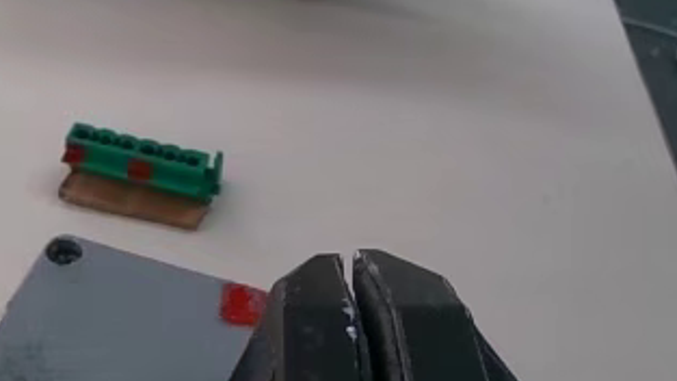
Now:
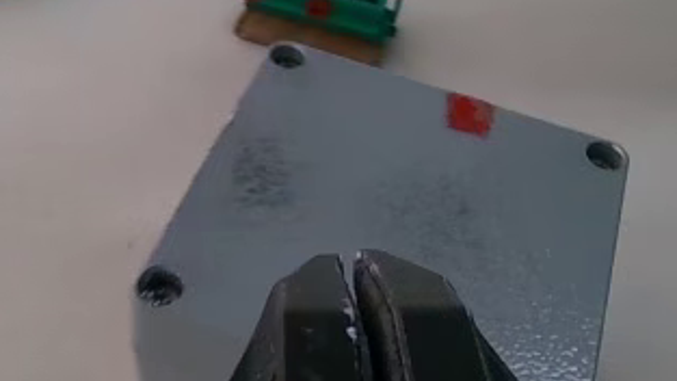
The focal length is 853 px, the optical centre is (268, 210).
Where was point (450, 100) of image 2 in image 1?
[226, 290]
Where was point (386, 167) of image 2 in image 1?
[151, 369]
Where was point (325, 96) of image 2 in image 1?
[98, 293]
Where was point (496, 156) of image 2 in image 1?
hidden
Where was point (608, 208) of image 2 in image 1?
out of view
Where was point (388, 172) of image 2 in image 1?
[153, 374]
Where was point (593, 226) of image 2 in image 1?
out of view
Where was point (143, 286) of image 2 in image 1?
out of view
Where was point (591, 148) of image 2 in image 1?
hidden
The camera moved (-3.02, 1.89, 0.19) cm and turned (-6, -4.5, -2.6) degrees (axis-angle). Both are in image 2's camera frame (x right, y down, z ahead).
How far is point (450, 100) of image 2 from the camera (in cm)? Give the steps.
Match in image 1: (226, 290)
Lens distortion: small
Corrected for the turn = (226, 290) rotated by (6, 4.5, 2.6) degrees = (292, 200)
Parallax in x = 292 - 450 = -158 px
Pixels from centre = 292 - 268 = 24 px
Depth = (focal length * move right - pixels from centre * move ahead) / parallax = (853 * (-3.02) - 24 * 0.19) / (-158) = (-2576.06 - 4.56) / (-158) = -2580.62 / (-158) = 16.3 cm
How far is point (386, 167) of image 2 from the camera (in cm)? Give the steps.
Match in image 1: (151, 369)
Lens distortion: small
Corrected for the turn = (151, 369) rotated by (6, 4.5, 2.6) degrees = (215, 273)
Parallax in x = 215 - 386 = -171 px
Pixels from centre = 215 - 268 = -53 px
Depth = (focal length * move right - pixels from centre * move ahead) / parallax = (853 * (-3.02) - (-53) * 0.19) / (-171) = (-2576.06 - (-10.07)) / (-171) = -2565.99 / (-171) = 15.0 cm
